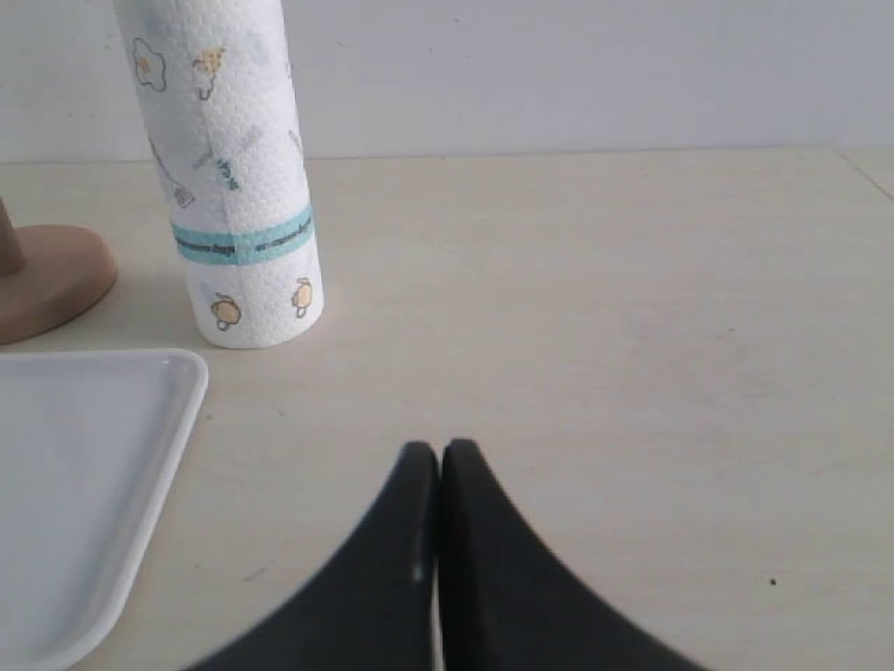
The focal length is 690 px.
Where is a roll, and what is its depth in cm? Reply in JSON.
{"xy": [224, 168], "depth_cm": 36.2}
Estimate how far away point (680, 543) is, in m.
0.310
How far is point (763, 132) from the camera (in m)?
0.642
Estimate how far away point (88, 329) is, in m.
0.451
